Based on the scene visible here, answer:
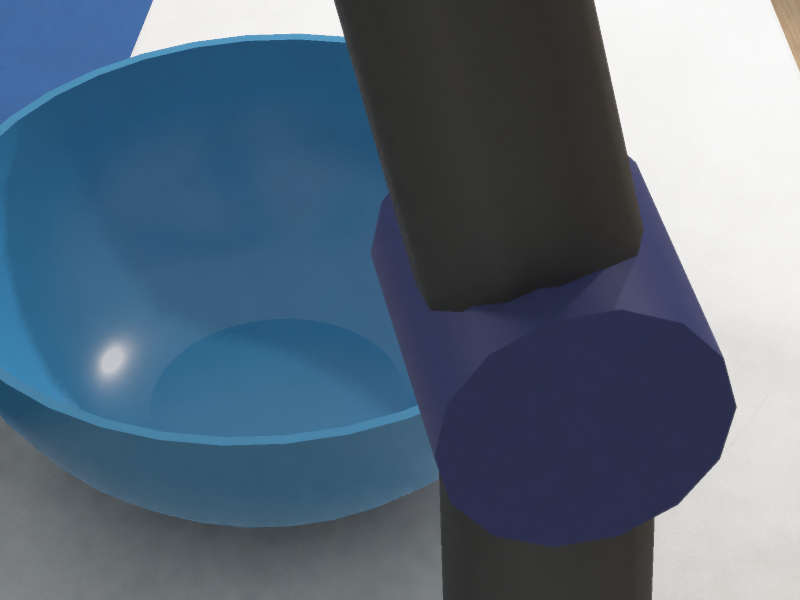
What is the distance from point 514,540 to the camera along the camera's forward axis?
544mm

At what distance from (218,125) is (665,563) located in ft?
0.619

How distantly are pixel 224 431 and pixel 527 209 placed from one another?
30.5 cm

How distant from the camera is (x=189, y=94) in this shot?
82.4cm

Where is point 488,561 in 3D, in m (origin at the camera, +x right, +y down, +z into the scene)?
(0.017, 0.050, 0.551)

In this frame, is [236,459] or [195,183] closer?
[236,459]

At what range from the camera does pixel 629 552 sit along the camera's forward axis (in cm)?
55.3

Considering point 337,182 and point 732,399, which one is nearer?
point 732,399

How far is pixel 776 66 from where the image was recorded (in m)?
0.917

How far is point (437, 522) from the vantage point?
2.491ft

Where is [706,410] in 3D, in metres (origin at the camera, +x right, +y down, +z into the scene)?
(0.055, 0.020, 0.516)

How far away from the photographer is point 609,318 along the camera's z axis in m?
0.498

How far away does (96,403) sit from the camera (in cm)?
78.9

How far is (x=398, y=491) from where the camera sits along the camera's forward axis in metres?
0.722

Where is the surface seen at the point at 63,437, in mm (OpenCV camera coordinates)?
(-82, 34, 706)

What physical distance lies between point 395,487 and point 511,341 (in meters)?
0.223

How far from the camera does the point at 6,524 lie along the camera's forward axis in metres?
0.764

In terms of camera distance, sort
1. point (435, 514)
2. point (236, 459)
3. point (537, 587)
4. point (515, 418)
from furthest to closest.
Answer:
1. point (435, 514)
2. point (236, 459)
3. point (537, 587)
4. point (515, 418)

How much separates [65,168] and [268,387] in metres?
0.085

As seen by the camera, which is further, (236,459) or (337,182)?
(337,182)

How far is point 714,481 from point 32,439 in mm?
182

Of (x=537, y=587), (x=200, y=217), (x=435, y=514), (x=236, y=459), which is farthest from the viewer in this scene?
(x=200, y=217)

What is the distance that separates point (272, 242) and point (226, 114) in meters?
0.039
